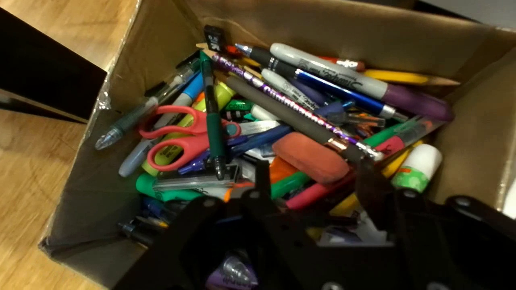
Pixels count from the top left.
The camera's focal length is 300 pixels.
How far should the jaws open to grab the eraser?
2.2 centimetres
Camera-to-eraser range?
19.5 centimetres
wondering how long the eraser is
5.1 centimetres
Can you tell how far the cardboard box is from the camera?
20.7 centimetres
